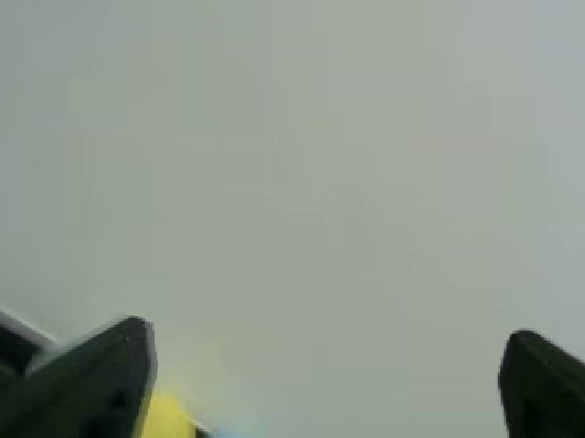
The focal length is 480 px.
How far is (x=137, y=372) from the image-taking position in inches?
3.92

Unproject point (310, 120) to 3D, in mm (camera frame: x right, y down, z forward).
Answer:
(15, -83, 401)

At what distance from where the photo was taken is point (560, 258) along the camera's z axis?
1.323ft

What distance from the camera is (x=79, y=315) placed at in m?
0.47

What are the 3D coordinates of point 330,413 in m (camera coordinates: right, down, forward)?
(0.037, 0.187, 0.459)

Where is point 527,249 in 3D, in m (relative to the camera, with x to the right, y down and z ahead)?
(0.203, 0.027, 0.404)

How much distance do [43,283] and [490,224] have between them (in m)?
0.42

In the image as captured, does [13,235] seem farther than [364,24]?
Yes

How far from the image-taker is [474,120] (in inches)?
15.19

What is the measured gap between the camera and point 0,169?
44.9cm

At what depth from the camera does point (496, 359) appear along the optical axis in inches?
16.96

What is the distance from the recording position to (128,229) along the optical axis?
17.43 inches

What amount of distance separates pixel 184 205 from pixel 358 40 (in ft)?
0.68

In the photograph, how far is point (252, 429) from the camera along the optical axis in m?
0.47

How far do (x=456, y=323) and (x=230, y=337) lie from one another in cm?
20.6

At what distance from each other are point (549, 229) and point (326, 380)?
240 millimetres

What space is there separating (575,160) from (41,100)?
1.530 ft

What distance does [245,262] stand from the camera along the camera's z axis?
0.43m

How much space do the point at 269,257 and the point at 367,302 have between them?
9.7cm
